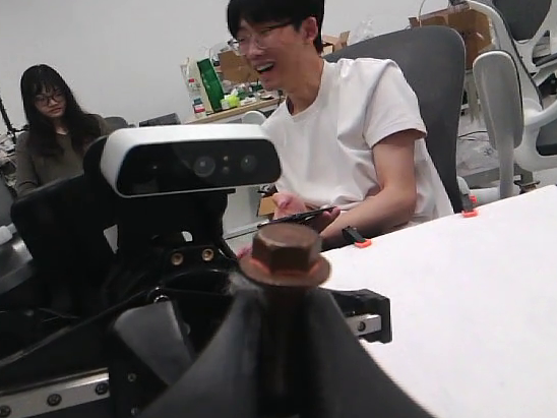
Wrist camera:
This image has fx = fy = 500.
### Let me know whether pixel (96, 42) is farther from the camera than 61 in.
Yes.

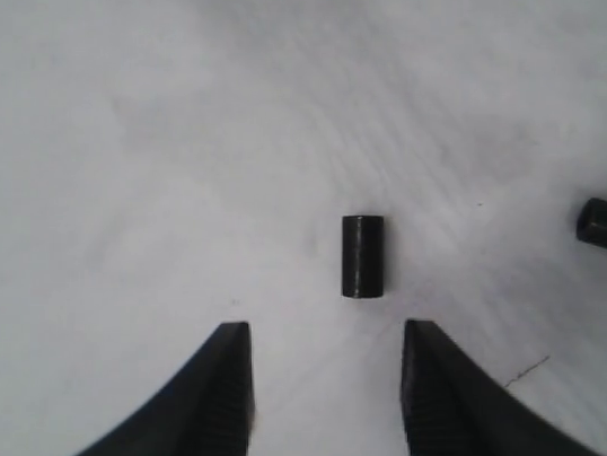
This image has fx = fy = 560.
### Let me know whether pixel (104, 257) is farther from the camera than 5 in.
Yes.

